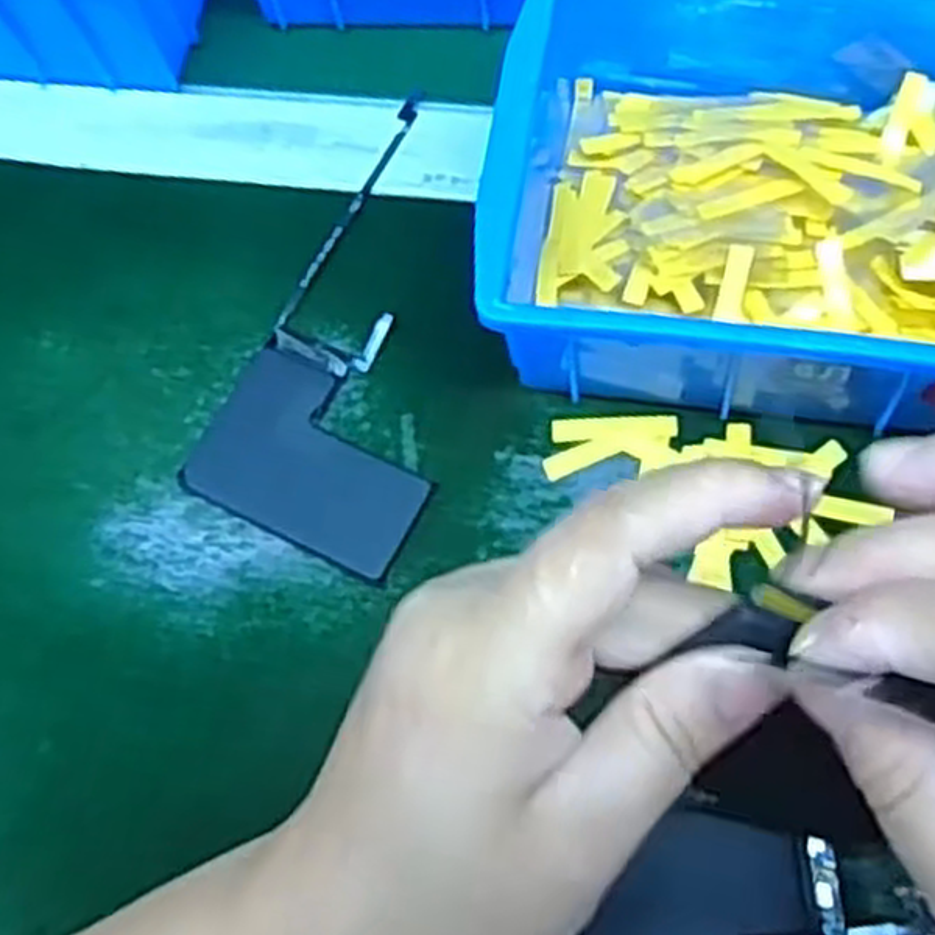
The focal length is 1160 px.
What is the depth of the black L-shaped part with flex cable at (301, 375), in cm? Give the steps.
Endpoints: (416, 104), (182, 488)
True span ~ 15.4 cm
Apparent span = sqrt((416 - 182)**2 + (488 - 104)**2) = 450 px
Depth = focal length * true span / apparent span = 1160 * 15.4 / 450 = 39.7 cm
